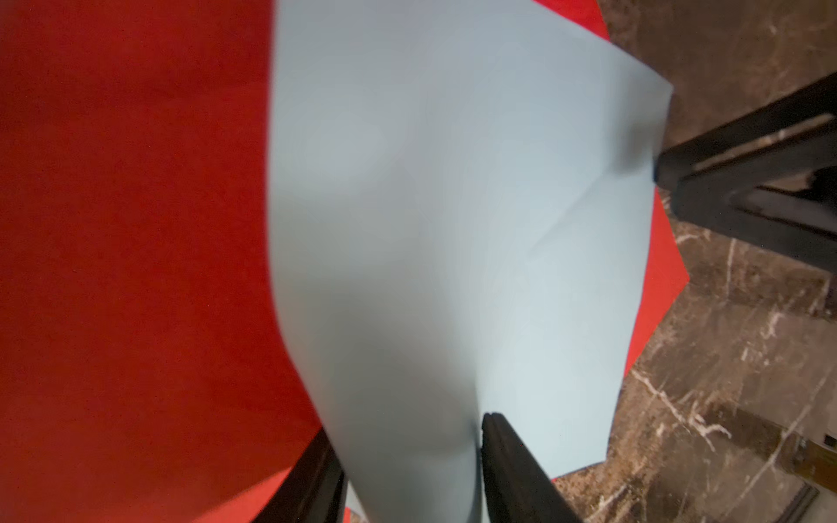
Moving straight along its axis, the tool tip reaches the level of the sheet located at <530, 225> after 40mm.
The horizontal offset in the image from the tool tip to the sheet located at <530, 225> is 42mm to the right.
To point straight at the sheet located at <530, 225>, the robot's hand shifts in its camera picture up.
